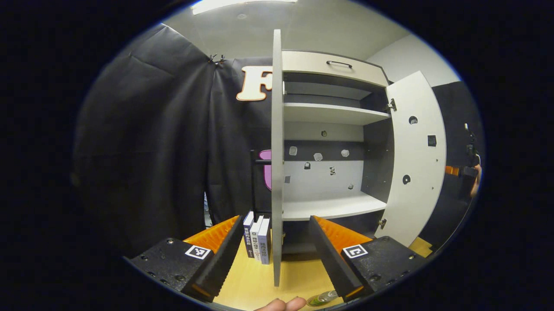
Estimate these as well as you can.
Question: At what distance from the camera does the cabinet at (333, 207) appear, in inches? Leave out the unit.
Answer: 20.3

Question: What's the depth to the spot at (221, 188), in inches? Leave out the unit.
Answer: 30.1

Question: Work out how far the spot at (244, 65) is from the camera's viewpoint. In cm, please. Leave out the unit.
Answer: 73.8

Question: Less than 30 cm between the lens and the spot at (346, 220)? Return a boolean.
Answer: false

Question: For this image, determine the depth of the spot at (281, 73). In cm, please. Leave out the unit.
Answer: 18.4

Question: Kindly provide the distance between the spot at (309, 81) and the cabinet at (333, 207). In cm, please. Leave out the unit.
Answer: 62.9

